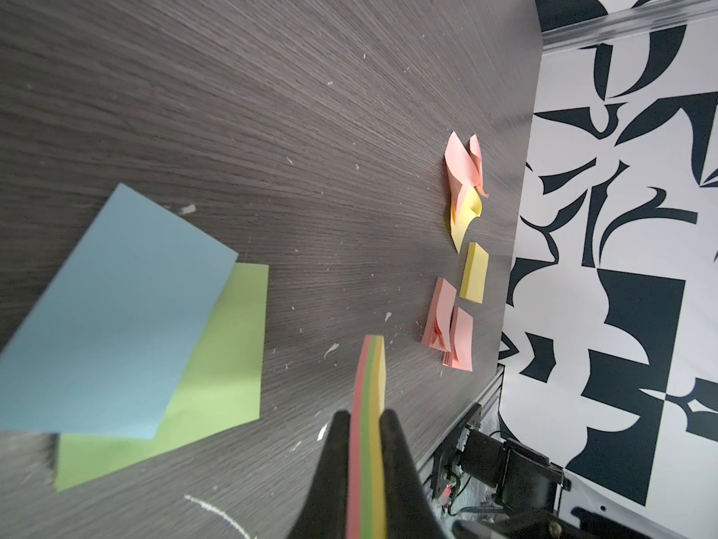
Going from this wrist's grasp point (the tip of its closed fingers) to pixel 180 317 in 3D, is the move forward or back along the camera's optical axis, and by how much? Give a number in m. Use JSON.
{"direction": "forward", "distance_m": 0.027}

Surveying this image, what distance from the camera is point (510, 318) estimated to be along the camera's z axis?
76.9cm

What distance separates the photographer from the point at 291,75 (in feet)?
0.525

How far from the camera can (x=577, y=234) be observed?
68.1 centimetres

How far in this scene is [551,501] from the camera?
401 millimetres

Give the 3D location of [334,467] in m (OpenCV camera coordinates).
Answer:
(-0.006, 0.043, 0.071)

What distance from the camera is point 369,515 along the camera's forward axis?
0.202ft

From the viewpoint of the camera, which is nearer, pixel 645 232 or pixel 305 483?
pixel 305 483

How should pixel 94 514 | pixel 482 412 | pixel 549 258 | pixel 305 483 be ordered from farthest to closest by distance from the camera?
pixel 549 258 > pixel 482 412 > pixel 305 483 > pixel 94 514

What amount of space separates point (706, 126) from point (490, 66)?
504 millimetres

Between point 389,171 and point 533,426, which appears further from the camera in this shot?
point 533,426

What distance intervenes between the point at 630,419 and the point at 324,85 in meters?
0.835

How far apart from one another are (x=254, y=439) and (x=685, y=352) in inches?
31.33

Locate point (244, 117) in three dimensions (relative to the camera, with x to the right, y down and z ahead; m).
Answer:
(-0.055, -0.069, 0.144)

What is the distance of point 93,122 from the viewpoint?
0.102 m

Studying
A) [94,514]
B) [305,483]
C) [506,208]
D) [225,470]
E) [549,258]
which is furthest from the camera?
[549,258]

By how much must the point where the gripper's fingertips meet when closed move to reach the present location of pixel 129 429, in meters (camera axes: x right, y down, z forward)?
(-0.083, 0.006, 0.013)

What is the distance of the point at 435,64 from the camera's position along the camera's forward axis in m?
0.284

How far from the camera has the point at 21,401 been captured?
0.290 feet

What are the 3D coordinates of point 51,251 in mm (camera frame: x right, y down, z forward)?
(-101, -6, 99)

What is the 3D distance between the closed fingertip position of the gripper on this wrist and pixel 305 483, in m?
0.164

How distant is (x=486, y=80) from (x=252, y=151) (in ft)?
1.249

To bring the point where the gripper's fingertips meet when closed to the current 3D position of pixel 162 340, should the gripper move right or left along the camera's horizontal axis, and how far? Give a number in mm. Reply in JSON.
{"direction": "left", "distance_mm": 77}

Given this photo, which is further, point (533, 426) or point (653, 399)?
point (533, 426)

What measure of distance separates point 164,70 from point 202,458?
0.167 m

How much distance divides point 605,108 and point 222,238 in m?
0.849

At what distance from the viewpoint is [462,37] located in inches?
12.69
